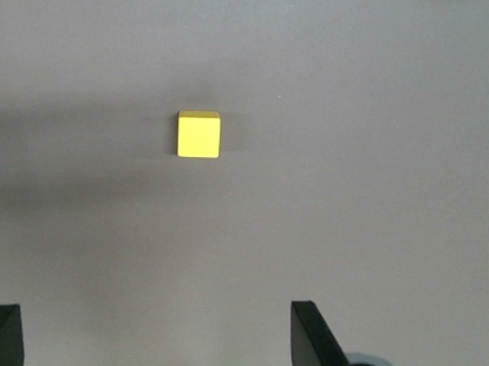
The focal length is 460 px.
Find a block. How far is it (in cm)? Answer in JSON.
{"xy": [199, 135], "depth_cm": 54.6}
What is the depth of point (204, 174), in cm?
60.9
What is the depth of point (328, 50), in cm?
56.8
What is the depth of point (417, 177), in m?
0.609
